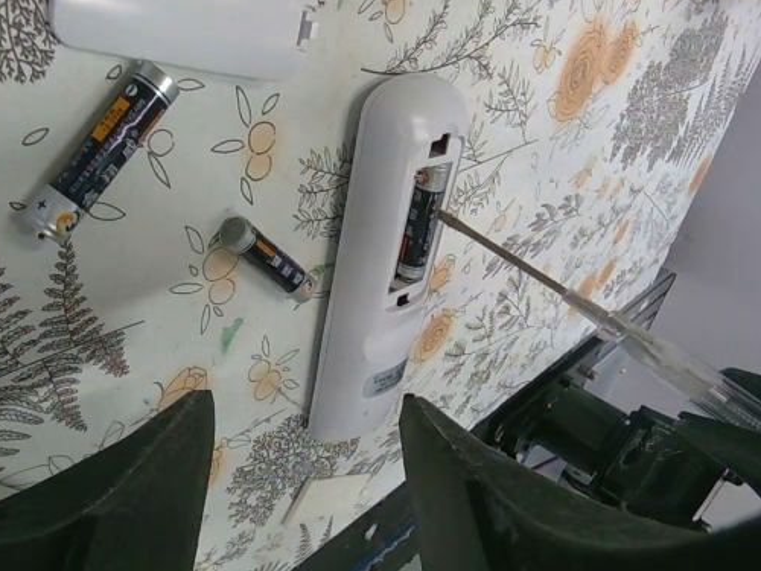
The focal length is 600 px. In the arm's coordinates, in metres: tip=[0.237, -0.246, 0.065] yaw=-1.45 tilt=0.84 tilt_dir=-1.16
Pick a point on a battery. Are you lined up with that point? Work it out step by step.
Battery: pixel (149, 92)
Spot straight below the gripper: (189, 326)
Offset right in the image ≈ -0.007 m
Offset up in the image ≈ 0.069 m
Image right, in the arm's axes = (cos(yaw), sin(yaw)) = (cos(-1.45), sin(-1.45)) = (0.121, -0.993)
Image up, in the arm's axes = (-sin(yaw), cos(yaw)) = (0.993, 0.121)
Move = offset right · image right + offset up · image up = -0.007 · (0.121, -0.993) + 0.069 · (0.993, 0.121) = (0.068, 0.015) m
Target = tip + move = (0.237, -0.246) + (0.068, 0.015) = (0.305, -0.231) m
Distance to move = √(0.068² + 0.015²) = 0.070 m
Lined up (within 0.02 m)? 0.070 ≥ 0.02, so no
